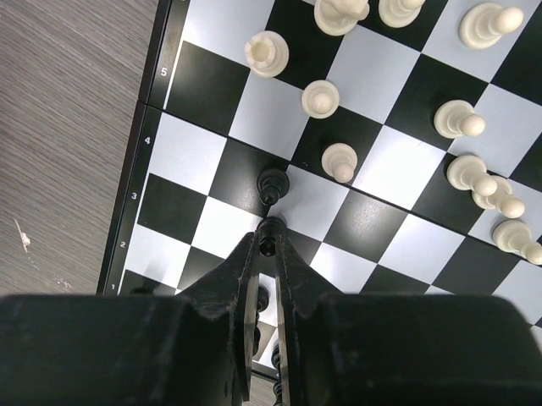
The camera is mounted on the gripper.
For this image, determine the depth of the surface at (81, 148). 182 mm
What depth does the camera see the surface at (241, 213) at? 169 mm
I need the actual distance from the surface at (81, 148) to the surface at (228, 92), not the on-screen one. 94 mm
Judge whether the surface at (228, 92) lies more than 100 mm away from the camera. yes
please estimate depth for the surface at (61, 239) 207 mm
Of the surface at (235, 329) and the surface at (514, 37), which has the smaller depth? the surface at (235, 329)
